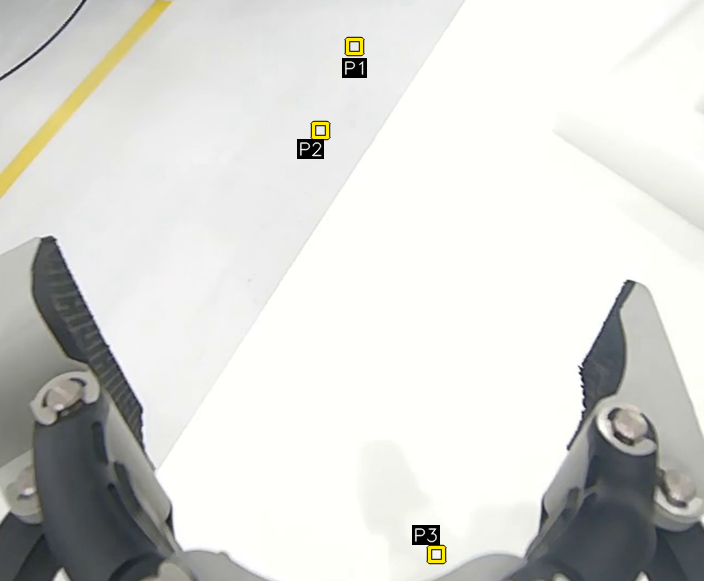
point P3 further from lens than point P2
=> no
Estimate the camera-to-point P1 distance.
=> 139.5 centimeters
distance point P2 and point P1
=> 31.0 centimeters
